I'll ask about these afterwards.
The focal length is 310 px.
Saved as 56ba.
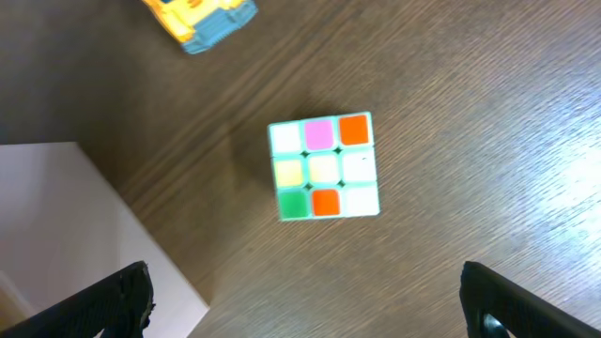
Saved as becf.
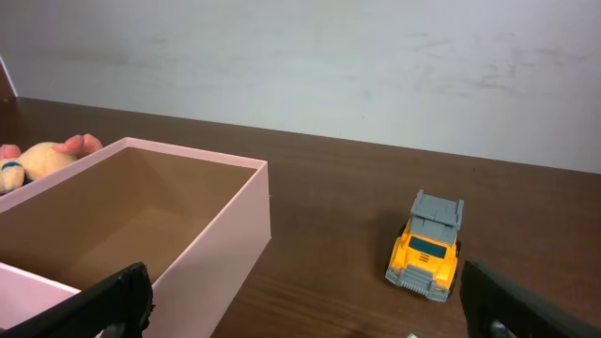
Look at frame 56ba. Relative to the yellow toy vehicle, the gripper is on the right.
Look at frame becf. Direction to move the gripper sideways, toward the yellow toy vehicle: right.
